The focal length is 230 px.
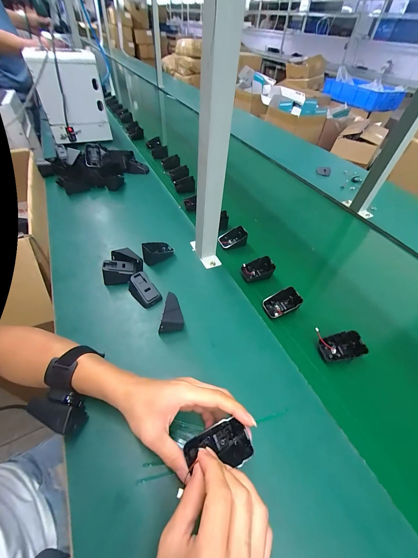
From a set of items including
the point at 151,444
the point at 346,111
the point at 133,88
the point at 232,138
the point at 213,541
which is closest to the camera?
the point at 213,541

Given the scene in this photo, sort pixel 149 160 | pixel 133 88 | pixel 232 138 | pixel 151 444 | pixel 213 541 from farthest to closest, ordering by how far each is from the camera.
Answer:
pixel 133 88, pixel 232 138, pixel 149 160, pixel 151 444, pixel 213 541

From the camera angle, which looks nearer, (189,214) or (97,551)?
(97,551)

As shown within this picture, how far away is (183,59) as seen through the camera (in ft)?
6.704

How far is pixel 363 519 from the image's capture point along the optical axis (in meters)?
0.295

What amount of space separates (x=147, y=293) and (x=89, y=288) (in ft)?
0.410

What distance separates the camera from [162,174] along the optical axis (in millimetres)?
826

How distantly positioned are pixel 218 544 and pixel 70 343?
0.952 ft

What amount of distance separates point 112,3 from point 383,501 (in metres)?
2.995

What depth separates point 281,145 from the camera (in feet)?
4.060

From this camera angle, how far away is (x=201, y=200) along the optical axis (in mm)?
474

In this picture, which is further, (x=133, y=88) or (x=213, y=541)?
(x=133, y=88)

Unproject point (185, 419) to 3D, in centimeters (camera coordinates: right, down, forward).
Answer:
(-3.3, 20.0, 33.4)

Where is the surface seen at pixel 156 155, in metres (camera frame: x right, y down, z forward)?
(-0.213, -0.497, 0.938)

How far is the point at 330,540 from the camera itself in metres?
0.296

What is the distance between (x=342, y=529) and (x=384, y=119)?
9.125 ft

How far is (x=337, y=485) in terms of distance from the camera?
1.053ft

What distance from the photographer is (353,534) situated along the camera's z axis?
293 millimetres

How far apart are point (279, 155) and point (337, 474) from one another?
122.7cm

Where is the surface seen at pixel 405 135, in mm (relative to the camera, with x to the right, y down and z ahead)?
(504, -368, 589)

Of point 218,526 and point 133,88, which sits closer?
point 218,526

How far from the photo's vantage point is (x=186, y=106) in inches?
56.17

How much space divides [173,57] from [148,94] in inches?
27.96
